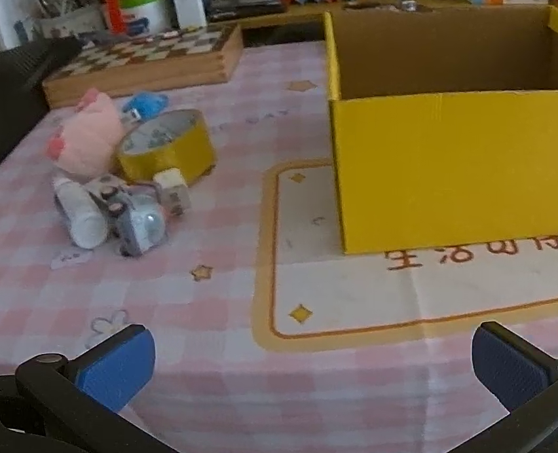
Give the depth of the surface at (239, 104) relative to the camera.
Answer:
Around 57.3 cm
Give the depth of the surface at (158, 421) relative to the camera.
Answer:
Around 31.4 cm
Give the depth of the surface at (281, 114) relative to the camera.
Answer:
Around 53.2 cm
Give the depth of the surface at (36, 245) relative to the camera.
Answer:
Around 40.8 cm
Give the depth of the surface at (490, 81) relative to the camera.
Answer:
Around 45.5 cm
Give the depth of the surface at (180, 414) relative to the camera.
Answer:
Around 30.6 cm
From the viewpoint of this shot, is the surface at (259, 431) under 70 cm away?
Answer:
Yes
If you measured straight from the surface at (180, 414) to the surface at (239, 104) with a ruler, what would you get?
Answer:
Around 38.1 cm
